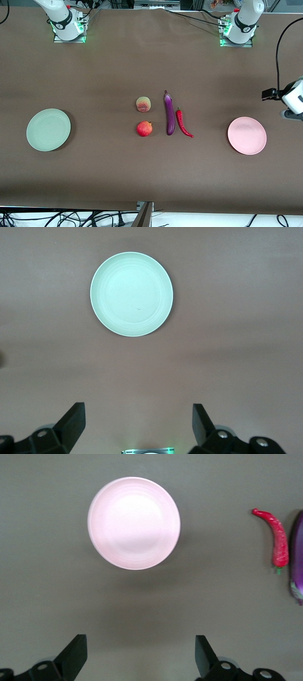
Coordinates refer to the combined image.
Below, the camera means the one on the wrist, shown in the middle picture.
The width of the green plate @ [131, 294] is 227 millimeters.
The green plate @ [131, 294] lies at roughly 519 millimeters from the camera.
